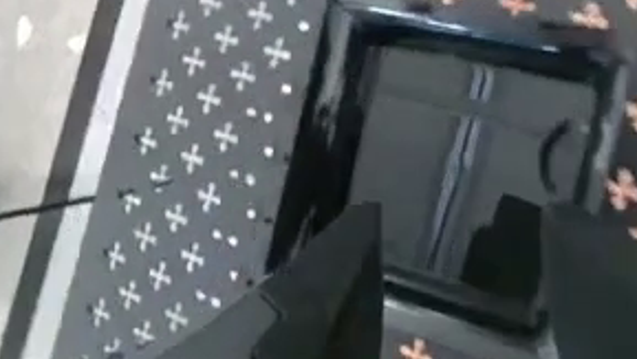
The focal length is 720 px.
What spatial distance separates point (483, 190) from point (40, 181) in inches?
62.18

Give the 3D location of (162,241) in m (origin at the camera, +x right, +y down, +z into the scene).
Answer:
(-0.040, 0.015, 0.193)

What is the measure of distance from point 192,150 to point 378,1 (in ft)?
0.22

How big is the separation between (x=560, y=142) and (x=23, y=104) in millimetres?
1651

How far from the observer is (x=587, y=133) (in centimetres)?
13.3

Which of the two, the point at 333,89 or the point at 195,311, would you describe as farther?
the point at 195,311

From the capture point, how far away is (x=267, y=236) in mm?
178

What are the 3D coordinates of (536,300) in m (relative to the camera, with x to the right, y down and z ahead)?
(0.042, 0.023, 0.135)

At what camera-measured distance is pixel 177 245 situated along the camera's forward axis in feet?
0.62

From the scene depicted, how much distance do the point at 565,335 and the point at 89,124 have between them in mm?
1527

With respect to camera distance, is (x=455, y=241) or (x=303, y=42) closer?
(x=455, y=241)

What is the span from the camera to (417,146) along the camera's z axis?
14.8cm

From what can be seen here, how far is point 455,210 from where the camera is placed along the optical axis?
0.471 feet

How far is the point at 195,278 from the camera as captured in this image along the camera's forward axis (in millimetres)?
188

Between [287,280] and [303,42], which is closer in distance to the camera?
[287,280]

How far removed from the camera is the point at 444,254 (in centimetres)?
14.5

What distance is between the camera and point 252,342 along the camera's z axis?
0.07m
